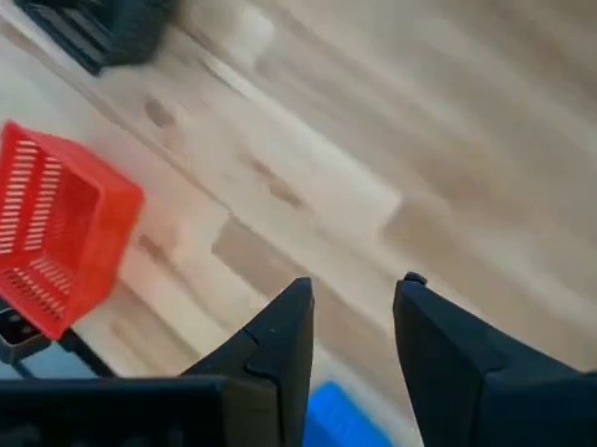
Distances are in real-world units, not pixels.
### How far from pixel 447,343 is pixel 34,34? Roughly is fine. Reply in plain English.
About 0.45 metres.

### Given pixel 447,343 and pixel 34,34, return the one farther from the camera. Reply in plain English.
Pixel 34,34 is further away.

### Measure pixel 98,276 to pixel 50,292, straight line. Roughly is fine. Reply in plain English.
It's about 0.07 metres.

### How far away does pixel 98,276 sit from the point where this was shot? Roughly is fine. Reply in plain English.
Maybe 0.35 metres.

